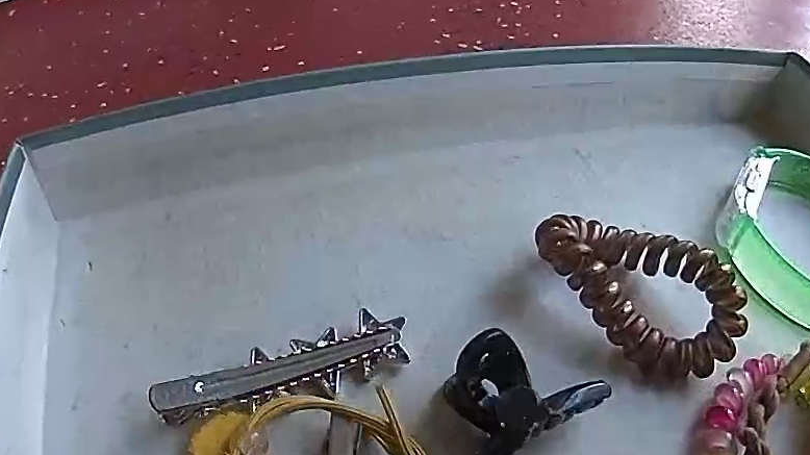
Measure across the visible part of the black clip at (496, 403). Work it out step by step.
Real size ≈ 2.4 cm
Edge pixels: (459, 355), (526, 441)
Size in the image = √((526 − 459)² + (441 − 355)²) = 109 px
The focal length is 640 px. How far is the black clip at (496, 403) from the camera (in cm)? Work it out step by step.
Distance from the camera = focal length × real size / size in the image = 640 × 2.4 / 109 = 14.1 cm
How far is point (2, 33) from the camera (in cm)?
29.0
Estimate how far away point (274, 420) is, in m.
0.145
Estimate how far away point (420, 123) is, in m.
0.197
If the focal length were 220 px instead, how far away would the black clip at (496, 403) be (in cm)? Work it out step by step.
Distance from the camera = focal length × real size / size in the image = 220 × 2.4 / 109 = 4.8 cm
